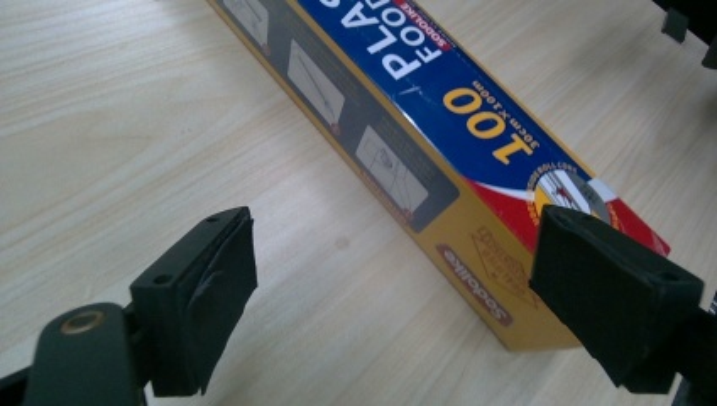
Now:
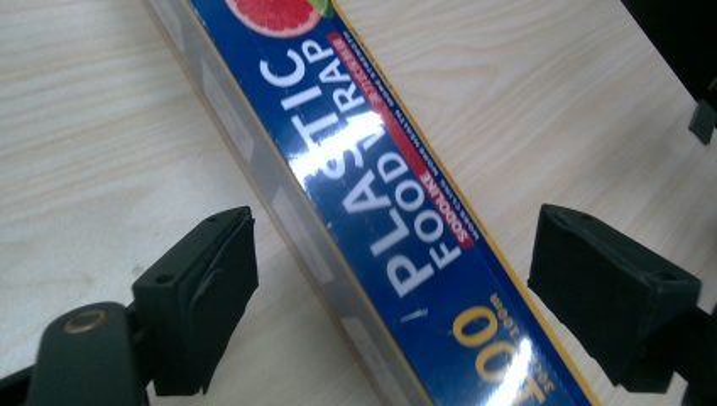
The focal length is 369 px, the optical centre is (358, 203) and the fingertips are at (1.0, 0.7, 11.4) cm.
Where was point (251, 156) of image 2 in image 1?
[266, 35]
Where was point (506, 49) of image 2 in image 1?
out of view
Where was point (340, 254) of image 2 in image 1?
[341, 51]
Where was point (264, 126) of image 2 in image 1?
out of view
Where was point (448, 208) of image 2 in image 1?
[427, 25]
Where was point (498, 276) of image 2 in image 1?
[476, 70]
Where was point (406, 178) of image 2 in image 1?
[389, 6]
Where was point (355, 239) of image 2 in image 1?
[354, 44]
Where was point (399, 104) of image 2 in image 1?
out of view
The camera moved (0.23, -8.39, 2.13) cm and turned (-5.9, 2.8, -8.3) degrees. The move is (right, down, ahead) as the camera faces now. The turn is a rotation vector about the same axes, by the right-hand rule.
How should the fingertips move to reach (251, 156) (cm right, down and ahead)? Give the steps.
Same point in image 1: (266, 35)
Lens distortion: small
With the camera's turn undone = (266, 35) rotated by (5.9, -2.8, 8.3) degrees = (271, -30)
Parallax in y = -30 - 156 = -186 px
Pixels from centre = -30 - 203 = -233 px
Depth = (focal length * move down - pixels from centre * move ahead) / parallax = (369 * (-8.39) - (-233) * 2.13) / (-186) = (-3095.91 - (-496.29)) / (-186) = -2599.62 / (-186) = 14.0 cm
Right of the camera = (x - centre x) * depth / focal length = (251 - 358) * 14.0 / 369 = -4.1 cm
Down from the camera = (y - centre y) * depth / focal length = (156 - 203) * 14.0 / 369 = -1.8 cm
Offset = (right, down, depth) - fingertips = (-4.1, -1.8, 14.0) - (1.0, 0.7, 11.4) = (-5.1, -2.5, 2.6) cm
Would the fingertips close on that exact spot? no
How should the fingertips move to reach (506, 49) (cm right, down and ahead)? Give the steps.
Same point in image 1: out of view, so can't triangulate
Depth by eye ≈ 24.4 cm
Right of the camera ≈ 9.9 cm
Down from the camera ≈ -10.3 cm
Offset = (right, down, depth) - fingertips = (9.9, -10.3, 24.4) - (1.0, 0.7, 11.4) = (8.9, -11.0, 13.0) cm
Would the fingertips close on that exact spot? no
